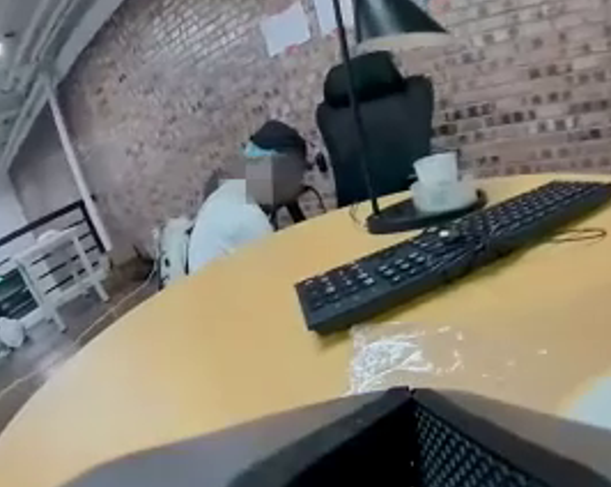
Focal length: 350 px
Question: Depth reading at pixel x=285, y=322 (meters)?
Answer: 0.42 meters.

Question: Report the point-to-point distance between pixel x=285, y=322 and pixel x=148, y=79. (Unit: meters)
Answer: 3.09 meters.

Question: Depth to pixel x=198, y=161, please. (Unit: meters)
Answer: 2.83 meters.

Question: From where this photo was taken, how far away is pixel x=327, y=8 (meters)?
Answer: 1.62 meters.

